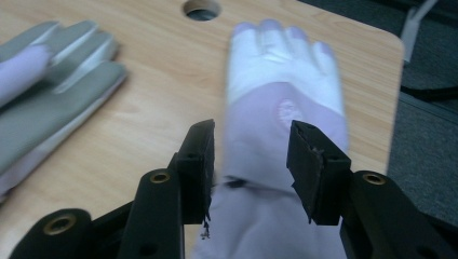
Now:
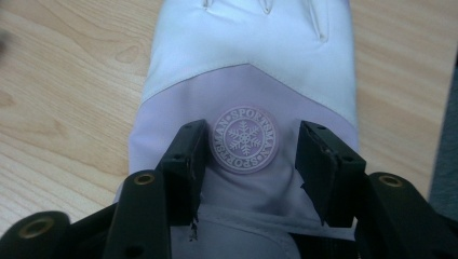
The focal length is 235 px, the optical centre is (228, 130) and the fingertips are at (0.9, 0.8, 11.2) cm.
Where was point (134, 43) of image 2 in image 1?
[207, 76]
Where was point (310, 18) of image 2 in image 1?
[316, 64]
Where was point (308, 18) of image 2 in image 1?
[315, 64]
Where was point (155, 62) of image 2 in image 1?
[235, 82]
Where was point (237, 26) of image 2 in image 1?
[280, 64]
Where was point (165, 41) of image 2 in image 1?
[241, 71]
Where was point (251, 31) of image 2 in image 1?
[288, 68]
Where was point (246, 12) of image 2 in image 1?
[284, 58]
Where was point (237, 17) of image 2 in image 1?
[279, 61]
